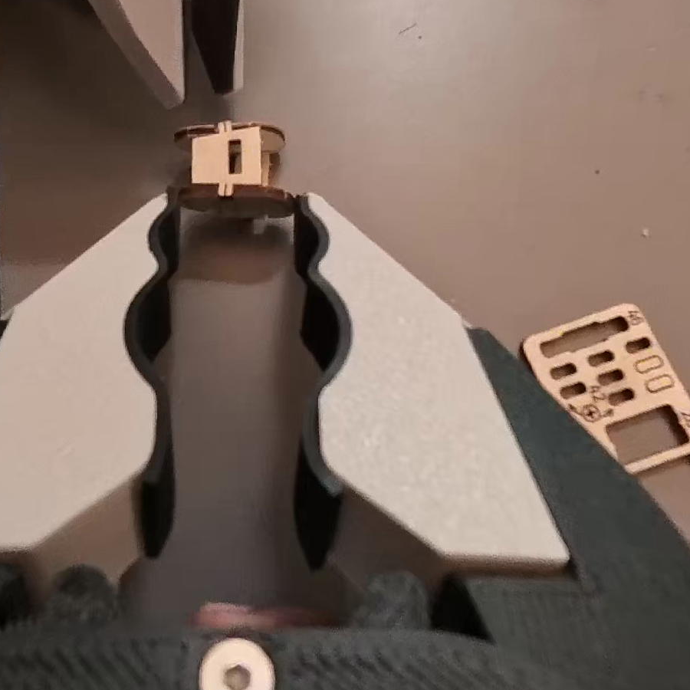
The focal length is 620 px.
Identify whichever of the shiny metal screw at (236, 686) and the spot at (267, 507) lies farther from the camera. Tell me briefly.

Farther: the spot at (267, 507)

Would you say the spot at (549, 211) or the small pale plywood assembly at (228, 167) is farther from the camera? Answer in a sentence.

It would be the spot at (549, 211).

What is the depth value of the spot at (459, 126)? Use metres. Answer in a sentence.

The camera is 0.167m from the spot at (459, 126).

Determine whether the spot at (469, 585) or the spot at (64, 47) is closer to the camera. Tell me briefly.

The spot at (469, 585), I think.

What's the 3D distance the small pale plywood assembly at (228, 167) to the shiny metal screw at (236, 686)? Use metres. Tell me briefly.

About 0.113m, straight-line.

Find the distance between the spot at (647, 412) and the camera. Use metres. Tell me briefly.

0.157m from the camera.

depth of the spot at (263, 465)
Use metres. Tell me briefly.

Close to 0.149m.

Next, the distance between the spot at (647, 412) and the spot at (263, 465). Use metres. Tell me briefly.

Around 0.088m.

